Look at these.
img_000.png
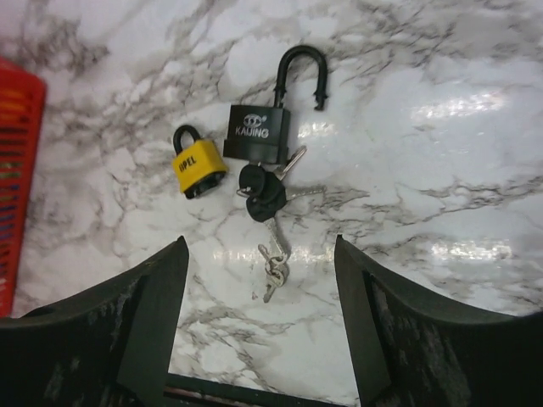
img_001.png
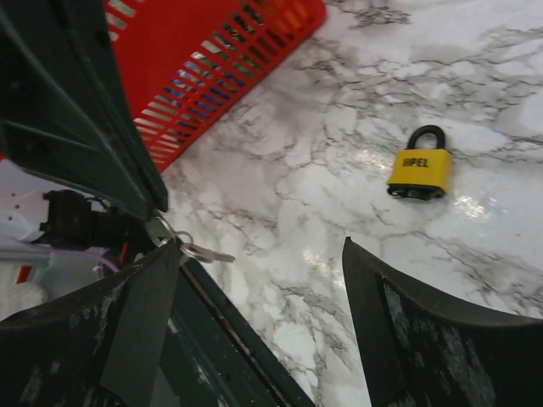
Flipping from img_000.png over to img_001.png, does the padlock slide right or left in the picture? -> right
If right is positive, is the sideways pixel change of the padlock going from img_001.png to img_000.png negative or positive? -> negative
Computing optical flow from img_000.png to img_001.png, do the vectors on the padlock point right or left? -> right
